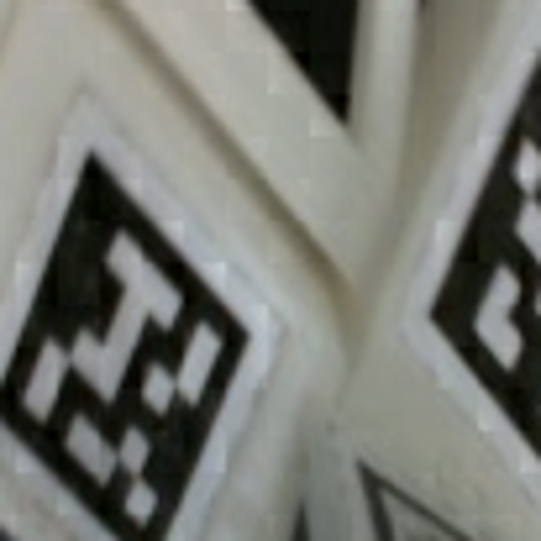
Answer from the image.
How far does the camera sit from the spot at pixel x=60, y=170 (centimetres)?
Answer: 9.2 cm
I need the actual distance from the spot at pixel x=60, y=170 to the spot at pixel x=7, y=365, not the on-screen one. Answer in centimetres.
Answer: 1.4 cm
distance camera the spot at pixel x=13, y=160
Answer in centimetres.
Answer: 9.2 cm
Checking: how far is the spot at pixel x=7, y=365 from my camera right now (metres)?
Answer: 0.094 m
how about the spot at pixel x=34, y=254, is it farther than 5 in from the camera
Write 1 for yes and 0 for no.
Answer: 0
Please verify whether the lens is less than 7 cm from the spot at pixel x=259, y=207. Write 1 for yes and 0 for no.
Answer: 0
